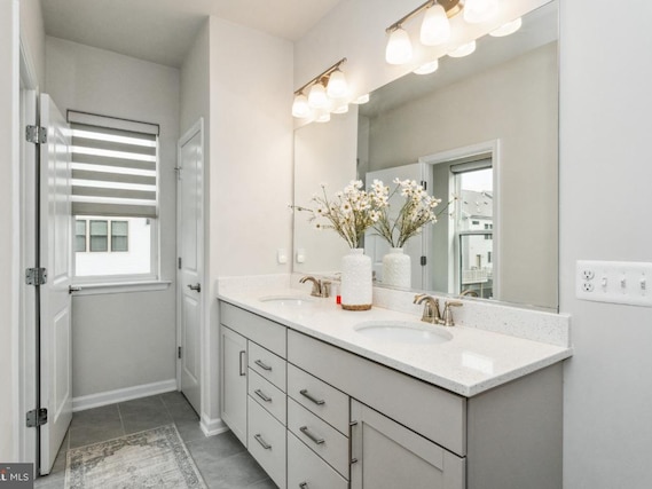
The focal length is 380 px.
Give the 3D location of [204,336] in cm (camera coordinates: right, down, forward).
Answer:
(-80, 60, 248)

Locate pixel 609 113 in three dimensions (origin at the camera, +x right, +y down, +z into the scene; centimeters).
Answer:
(86, -40, 117)

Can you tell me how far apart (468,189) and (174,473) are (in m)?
2.04

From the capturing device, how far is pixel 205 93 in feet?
8.15

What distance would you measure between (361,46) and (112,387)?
299 centimetres

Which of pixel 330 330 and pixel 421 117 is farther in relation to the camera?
pixel 421 117

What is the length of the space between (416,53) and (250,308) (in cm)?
151

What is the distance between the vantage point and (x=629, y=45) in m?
1.13

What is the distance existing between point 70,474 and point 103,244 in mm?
1623

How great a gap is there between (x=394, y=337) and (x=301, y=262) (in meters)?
1.15

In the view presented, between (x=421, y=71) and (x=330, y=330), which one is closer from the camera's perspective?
(x=330, y=330)

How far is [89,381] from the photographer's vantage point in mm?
2823

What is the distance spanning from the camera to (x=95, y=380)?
2.84 metres

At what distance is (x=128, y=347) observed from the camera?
297 centimetres

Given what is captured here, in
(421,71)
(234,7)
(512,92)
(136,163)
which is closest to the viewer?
(512,92)

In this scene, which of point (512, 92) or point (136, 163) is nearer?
point (512, 92)

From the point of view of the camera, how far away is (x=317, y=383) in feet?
4.82

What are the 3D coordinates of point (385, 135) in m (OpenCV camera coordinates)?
(0.31, -0.58, 2.01)

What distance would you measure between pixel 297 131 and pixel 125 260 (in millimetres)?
1749

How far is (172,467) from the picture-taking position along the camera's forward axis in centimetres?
204

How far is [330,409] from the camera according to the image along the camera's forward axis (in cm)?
139

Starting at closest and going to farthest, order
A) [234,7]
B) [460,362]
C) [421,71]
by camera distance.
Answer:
1. [460,362]
2. [421,71]
3. [234,7]

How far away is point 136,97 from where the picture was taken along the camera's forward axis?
3004mm
